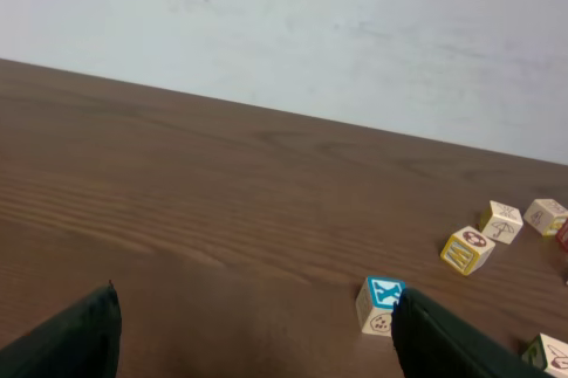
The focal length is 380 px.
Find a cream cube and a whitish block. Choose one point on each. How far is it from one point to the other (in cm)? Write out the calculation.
Cream cube: at (501, 224), depth ≈ 39.3 cm
Whitish block: at (381, 290), depth ≈ 28.2 cm
Offset across the image ≈ 16.6 cm
Depth offset = 39.3 - 28.2 = 11.1 cm
Distance = √(offset across the image² + depth offset²) = √(16.6² + 11.1²) = 20.0 cm
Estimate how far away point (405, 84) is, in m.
0.560
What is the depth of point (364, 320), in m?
0.282
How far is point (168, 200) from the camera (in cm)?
38.3
